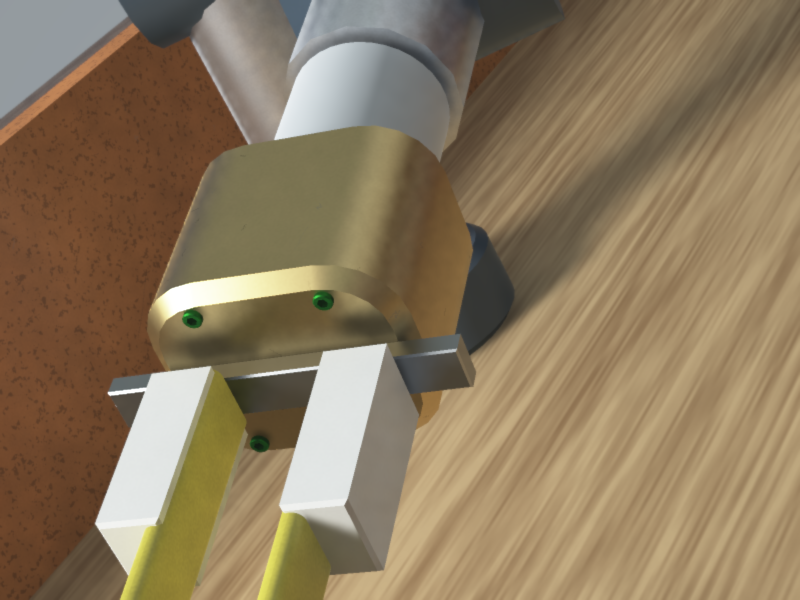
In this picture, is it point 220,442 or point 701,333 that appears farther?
point 701,333

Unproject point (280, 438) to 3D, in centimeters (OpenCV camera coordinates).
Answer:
(-3.0, 3.5, 46.5)

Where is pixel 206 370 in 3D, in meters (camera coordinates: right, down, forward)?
(-0.046, 0.017, 0.441)

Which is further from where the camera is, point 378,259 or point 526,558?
point 526,558

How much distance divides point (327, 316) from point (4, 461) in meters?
0.363

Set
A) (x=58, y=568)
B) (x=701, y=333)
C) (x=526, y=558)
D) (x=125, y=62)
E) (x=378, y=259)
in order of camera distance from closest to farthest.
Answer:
(x=378, y=259)
(x=526, y=558)
(x=701, y=333)
(x=58, y=568)
(x=125, y=62)

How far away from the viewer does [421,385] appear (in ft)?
1.427

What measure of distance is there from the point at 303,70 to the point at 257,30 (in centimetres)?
20.9

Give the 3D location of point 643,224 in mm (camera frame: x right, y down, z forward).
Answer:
(106, -33, 800)

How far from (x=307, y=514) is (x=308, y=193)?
0.091 m

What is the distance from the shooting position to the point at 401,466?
42.5cm

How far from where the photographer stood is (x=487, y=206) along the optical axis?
0.906 metres

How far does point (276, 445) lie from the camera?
467mm

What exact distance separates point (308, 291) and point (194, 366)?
0.138ft

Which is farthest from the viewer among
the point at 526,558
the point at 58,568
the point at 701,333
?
the point at 58,568

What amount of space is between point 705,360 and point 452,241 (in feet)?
0.735

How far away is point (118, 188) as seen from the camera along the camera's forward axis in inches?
32.94

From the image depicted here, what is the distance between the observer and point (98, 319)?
814mm

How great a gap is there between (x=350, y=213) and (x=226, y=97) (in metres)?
0.317

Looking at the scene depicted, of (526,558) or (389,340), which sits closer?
(389,340)

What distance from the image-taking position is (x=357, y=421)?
0.409 meters

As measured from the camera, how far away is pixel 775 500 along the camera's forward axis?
1.871 feet

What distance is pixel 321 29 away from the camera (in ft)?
1.701
